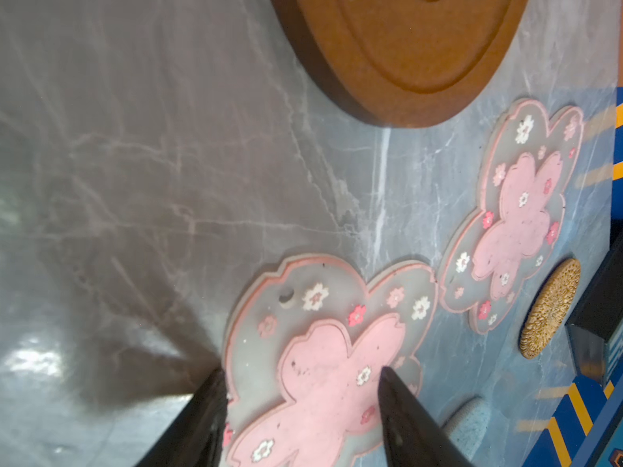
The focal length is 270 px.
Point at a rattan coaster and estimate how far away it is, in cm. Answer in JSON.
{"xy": [550, 308], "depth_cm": 26.8}
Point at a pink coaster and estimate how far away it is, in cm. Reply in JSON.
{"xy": [506, 237], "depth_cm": 17.6}
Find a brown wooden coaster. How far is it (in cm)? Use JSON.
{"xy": [403, 61], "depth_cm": 8.4}
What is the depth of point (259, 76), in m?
0.072
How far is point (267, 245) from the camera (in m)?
0.089
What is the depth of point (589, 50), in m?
0.162
